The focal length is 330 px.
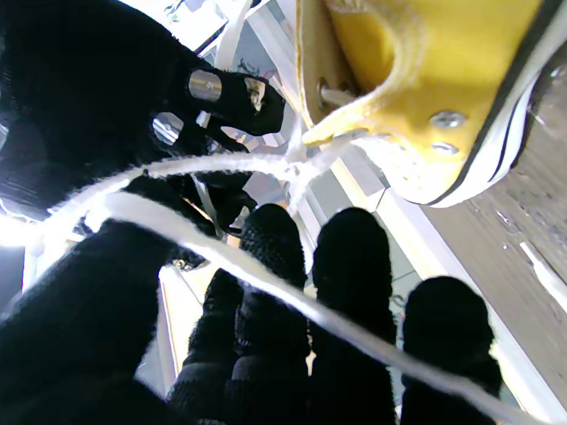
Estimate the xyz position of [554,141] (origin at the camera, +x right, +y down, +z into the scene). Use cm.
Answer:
(10.2, -2.7, 12.5)

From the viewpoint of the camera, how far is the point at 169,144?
0.13 meters

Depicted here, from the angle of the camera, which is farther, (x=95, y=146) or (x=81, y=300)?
(x=95, y=146)

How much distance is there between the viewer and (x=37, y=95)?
125 millimetres

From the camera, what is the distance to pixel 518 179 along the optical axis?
0.554ft

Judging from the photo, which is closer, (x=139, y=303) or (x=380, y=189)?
(x=139, y=303)

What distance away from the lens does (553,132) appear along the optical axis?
12.3 centimetres

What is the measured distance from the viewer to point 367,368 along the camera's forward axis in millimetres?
78

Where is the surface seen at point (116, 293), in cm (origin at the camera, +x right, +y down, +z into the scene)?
(-3.3, 1.6, 6.3)

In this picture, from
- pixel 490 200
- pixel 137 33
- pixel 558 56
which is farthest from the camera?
pixel 490 200

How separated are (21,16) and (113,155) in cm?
6.3

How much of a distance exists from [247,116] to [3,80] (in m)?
0.09

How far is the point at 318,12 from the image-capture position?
3.83 inches

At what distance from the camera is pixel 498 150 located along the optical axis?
0.428 feet

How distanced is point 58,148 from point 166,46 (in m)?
0.06

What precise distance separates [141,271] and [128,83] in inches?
3.92

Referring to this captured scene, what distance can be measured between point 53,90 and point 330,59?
10.5 centimetres

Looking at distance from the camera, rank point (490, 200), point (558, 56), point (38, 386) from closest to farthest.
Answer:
point (38, 386) → point (558, 56) → point (490, 200)

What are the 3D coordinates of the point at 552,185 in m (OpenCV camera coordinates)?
(0.116, -0.011, 0.143)

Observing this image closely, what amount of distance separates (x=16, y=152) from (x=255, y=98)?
0.307 feet

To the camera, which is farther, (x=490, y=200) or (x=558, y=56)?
(x=490, y=200)

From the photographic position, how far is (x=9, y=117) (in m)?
0.13

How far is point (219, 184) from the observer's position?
0.14 metres
